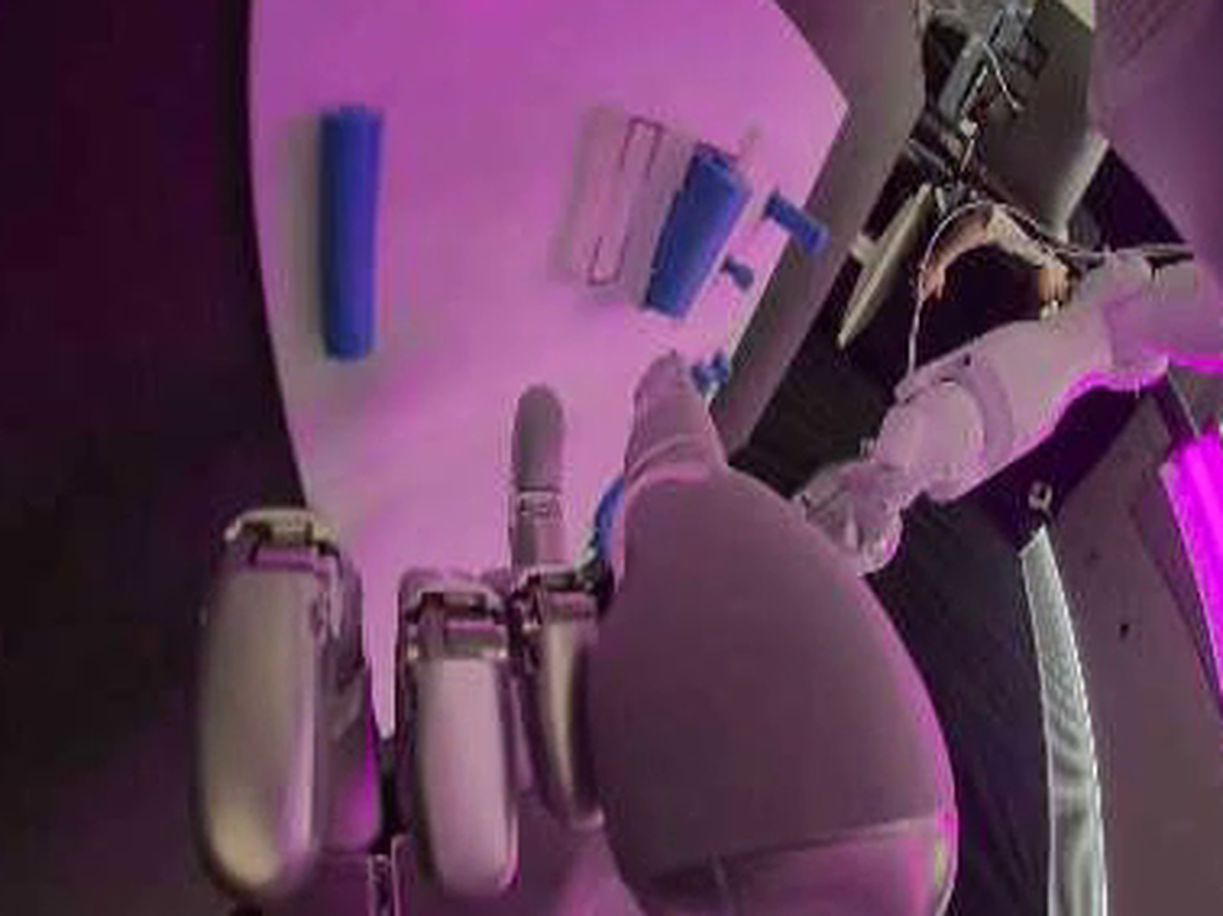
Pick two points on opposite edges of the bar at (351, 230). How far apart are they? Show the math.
True size ≈ 4.8 cm
Edge pixels: (351, 108), (351, 357)
Size in the image = 357 − 108 = 249 px
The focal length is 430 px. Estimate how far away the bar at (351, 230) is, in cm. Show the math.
Depth = focal length × true size ÷ size in the image = 430 × 4.8 ÷ 249 = 8.3 cm
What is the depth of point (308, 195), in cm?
7.6
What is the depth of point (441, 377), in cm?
14.7
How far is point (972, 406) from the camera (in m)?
0.32
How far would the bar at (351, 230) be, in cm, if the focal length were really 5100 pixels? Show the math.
Depth = focal length × true size ÷ size in the image = 5100 × 4.8 ÷ 249 = 98.3 cm
